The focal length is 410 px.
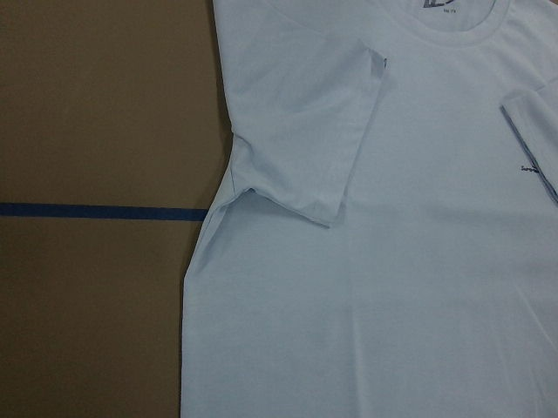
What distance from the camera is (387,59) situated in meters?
0.412

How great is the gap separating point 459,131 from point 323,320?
23.8 cm

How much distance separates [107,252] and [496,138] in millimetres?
389

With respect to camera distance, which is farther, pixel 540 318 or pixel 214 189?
pixel 540 318

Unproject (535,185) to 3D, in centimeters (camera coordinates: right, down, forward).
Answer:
(26.5, -2.7, 41.9)

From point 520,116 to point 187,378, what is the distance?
1.380ft

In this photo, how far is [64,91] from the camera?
1.072ft

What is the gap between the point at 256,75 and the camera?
371 millimetres

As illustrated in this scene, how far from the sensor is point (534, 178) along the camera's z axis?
421 mm

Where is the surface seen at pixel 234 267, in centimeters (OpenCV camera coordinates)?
(-3.6, 4.6, 32.7)

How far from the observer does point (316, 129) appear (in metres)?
0.372

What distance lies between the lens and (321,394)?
1.051 feet

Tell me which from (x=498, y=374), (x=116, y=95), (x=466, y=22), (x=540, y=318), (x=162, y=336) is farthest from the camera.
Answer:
(x=466, y=22)

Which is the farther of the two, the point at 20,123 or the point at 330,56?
the point at 330,56

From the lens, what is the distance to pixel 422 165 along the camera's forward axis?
390mm

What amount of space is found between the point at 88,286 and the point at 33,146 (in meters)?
0.116

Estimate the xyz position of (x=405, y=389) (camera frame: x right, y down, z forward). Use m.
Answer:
(0.105, 0.149, 0.337)

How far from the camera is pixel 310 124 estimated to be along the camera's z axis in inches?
14.63

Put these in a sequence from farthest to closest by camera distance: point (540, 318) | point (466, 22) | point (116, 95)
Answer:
1. point (466, 22)
2. point (540, 318)
3. point (116, 95)

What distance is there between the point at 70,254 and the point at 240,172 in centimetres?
14.3

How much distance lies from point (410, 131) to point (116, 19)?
28.7 cm

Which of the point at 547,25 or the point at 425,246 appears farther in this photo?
the point at 547,25

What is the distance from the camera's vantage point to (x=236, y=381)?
0.308m
